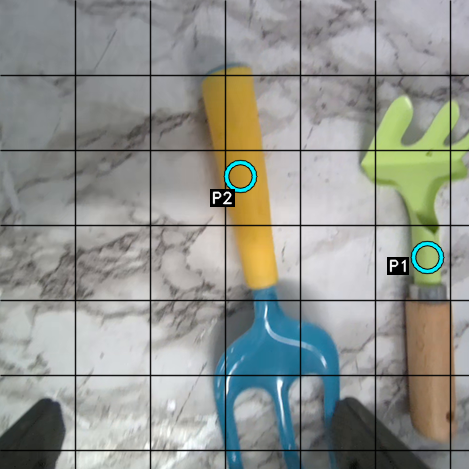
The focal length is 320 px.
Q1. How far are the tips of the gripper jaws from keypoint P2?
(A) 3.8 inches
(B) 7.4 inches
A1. (A)

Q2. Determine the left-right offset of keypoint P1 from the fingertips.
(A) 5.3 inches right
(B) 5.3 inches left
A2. (A)

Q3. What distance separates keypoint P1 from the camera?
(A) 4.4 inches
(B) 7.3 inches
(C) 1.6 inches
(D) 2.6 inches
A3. (B)

